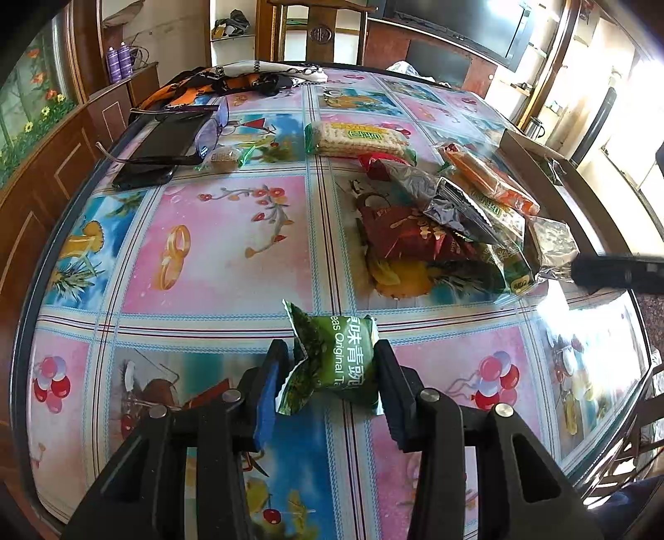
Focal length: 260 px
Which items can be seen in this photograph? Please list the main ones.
The photograph shows a table with a patterned cover, several snack packets, a patterned cloth, a chair, a television and a gripper.

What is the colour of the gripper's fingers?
The gripper's fingers are black.

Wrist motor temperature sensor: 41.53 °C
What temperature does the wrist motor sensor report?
41.53 °C

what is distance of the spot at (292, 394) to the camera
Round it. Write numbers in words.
Four inches

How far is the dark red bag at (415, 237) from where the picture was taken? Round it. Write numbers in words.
Six inches

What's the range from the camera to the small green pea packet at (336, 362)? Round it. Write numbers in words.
Four inches

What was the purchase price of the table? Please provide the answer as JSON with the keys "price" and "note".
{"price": null, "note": "The price of the table cannot be determined from the photograph."}

